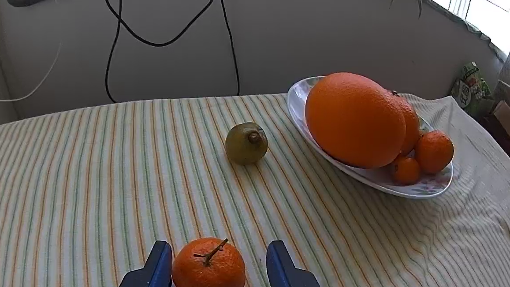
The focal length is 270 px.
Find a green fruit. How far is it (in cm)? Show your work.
Location: (245, 144)
Endpoints: (224, 147), (267, 140)
Size in the image = sqrt((267 - 224)^2 + (147 - 140)^2) = 44 px
Actual size: about 3.2 cm
Distance from the camera = focal length * actual size / size in the image = 270 * 3.2 / 44 = 19.6 cm
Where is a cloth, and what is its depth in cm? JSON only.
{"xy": [39, 212], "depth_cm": 16.5}
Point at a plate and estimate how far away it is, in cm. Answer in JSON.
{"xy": [429, 186], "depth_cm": 17.5}
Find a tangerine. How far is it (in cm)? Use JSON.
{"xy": [208, 275], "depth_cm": 11.9}
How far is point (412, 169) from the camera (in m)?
0.186
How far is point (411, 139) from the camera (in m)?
0.187
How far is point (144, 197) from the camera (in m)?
0.184
